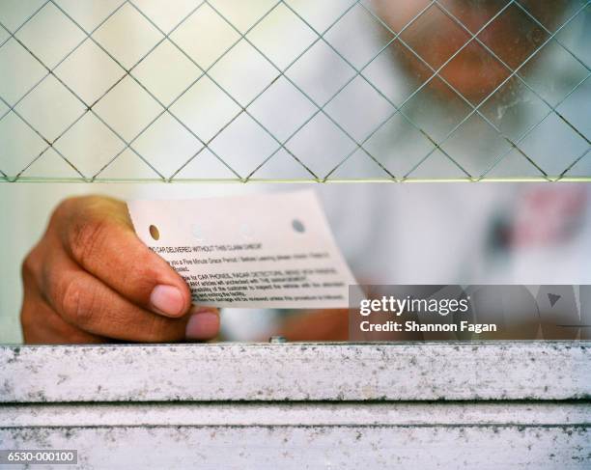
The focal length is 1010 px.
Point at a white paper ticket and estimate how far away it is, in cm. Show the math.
Pixel: (249, 250)
Opposite edges: (133, 223), (351, 275)
Size in the image = √((351 - 133)² + (275 - 223)²) = 224 px
Physical size ≈ 10.3 cm
Depth = focal length · physical size / size in the image = 1010 · 10.3 / 224 = 46.4 cm
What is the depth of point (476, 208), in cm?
55.8
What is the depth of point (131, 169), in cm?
52.0
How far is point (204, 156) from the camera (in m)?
0.526
